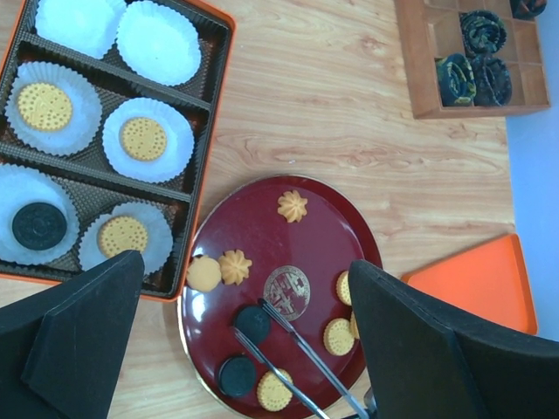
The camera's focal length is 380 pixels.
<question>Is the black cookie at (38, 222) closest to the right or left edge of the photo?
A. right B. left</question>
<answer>B</answer>
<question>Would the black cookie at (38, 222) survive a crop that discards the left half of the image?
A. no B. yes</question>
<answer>A</answer>
